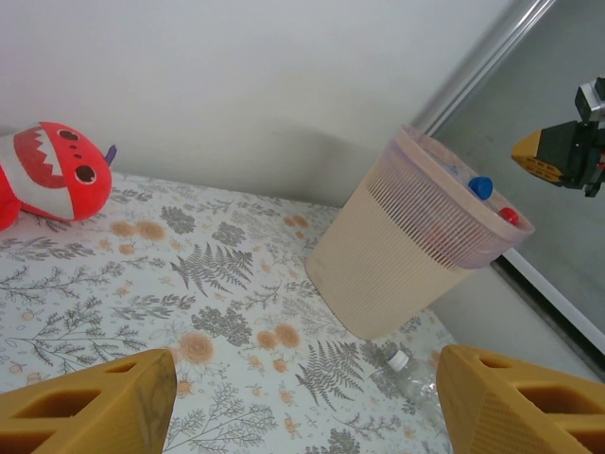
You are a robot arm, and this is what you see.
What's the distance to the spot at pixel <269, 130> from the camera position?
The camera is 76.2cm from the spot at pixel <269, 130>.
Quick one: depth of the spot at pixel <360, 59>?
Depth: 74.2cm.
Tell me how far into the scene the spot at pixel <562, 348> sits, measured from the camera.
Approximately 80.2cm.
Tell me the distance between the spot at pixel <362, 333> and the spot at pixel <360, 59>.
Somewhere around 53.0cm.
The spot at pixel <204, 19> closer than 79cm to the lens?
yes
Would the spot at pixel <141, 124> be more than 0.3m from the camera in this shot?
yes
